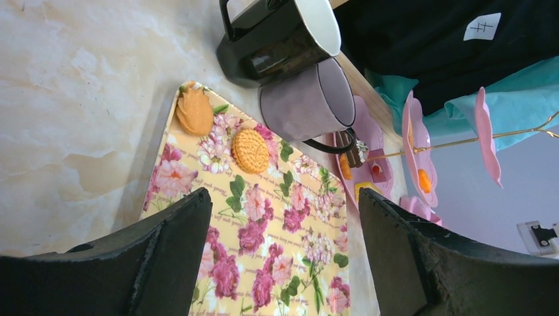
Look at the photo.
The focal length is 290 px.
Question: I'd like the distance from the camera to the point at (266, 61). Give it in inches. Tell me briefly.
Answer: In this image, the depth of the point at (266, 61) is roughly 10.7 inches.

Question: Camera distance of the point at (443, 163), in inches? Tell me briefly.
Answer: The z-distance from the camera to the point at (443, 163) is 33.0 inches.

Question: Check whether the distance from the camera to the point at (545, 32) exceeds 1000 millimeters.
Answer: No

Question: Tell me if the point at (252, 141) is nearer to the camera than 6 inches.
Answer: No

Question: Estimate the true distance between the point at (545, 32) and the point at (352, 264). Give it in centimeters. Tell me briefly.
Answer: The real-world distance between the point at (545, 32) and the point at (352, 264) is approximately 52.6 centimeters.

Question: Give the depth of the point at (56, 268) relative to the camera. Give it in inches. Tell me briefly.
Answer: The point at (56, 268) appears at a camera distance of 1.9 inches.

